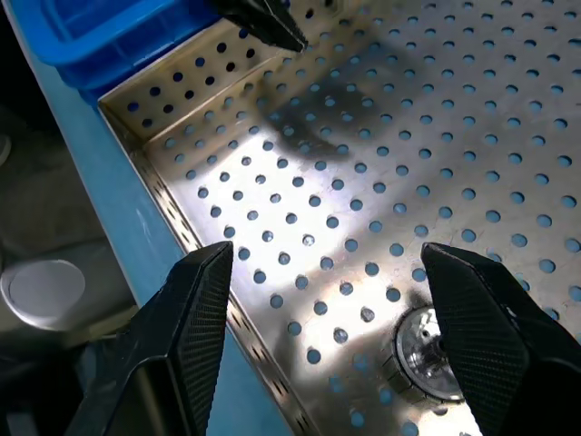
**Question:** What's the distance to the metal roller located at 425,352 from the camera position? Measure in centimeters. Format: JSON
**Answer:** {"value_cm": 12.9}

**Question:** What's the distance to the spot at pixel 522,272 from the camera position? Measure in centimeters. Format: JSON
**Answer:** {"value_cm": 15.0}

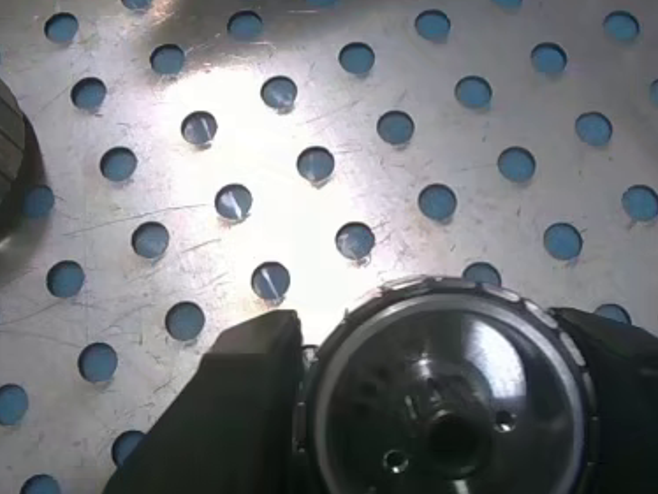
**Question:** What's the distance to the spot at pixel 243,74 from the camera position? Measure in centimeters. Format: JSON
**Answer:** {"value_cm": 12.4}

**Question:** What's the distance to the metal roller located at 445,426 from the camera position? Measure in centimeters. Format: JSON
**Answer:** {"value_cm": 8.6}

